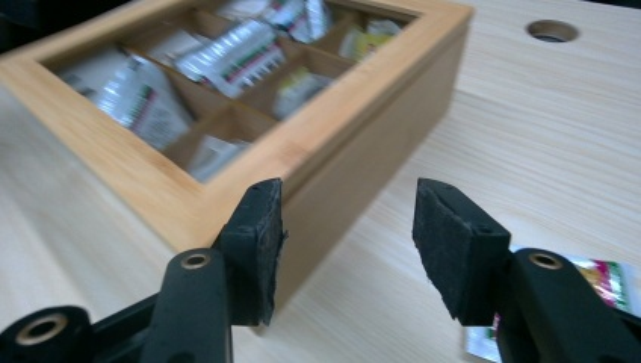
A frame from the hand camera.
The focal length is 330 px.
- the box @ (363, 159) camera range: 18.4 centimeters.
